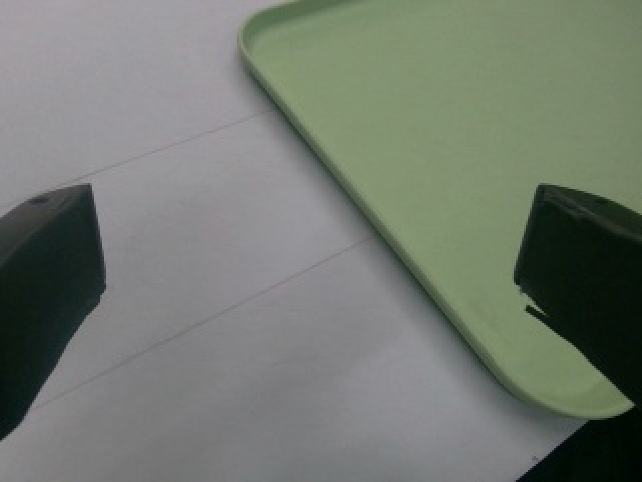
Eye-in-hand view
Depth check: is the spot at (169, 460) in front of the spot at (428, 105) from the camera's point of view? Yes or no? yes
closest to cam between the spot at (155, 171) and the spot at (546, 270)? spot at (546, 270)
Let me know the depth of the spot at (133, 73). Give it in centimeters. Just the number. 24.5
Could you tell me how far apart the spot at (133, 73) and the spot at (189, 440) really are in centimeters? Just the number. 20.2
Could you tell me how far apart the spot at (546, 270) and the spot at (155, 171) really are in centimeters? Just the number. 18.5
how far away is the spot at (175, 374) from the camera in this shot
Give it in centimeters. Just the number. 17.2
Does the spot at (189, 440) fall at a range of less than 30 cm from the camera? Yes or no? yes
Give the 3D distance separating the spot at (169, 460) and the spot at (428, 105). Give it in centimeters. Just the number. 22.1
